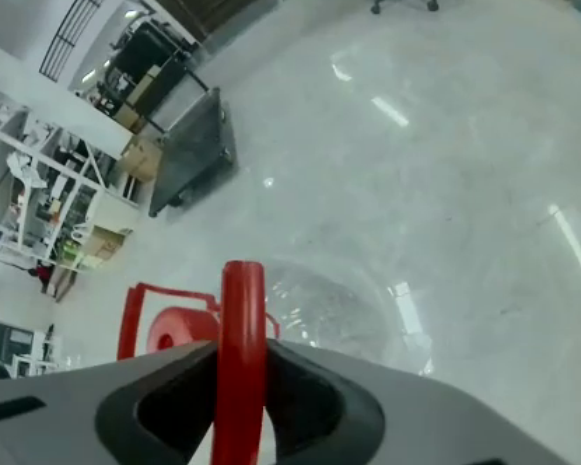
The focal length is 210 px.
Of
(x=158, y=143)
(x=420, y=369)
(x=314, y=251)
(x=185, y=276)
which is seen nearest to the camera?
(x=420, y=369)

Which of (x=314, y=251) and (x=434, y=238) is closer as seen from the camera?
(x=434, y=238)

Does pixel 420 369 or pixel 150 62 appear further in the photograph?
pixel 150 62

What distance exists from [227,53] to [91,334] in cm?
284.6

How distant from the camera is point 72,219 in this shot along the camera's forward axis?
6.431 feet

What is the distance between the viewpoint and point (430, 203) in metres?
0.568

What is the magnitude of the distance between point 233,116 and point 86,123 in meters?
1.434

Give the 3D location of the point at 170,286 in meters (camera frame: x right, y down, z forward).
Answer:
(-0.630, 0.290, 0.983)

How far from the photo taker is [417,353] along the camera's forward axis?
44.5 centimetres

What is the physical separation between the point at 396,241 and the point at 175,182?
105.0 centimetres

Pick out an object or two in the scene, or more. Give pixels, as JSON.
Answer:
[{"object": "red handle strip", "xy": [241, 360]}]

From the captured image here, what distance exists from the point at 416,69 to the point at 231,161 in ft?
3.323

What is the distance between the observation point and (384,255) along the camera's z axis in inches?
22.86

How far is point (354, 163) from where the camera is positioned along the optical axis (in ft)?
2.421

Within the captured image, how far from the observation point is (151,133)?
1677 mm

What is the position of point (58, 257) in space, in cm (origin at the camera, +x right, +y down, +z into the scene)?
(-322.4, 34.0, 187.8)

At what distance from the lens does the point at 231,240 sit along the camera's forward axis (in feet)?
2.904

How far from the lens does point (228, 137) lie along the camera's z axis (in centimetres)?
125.6
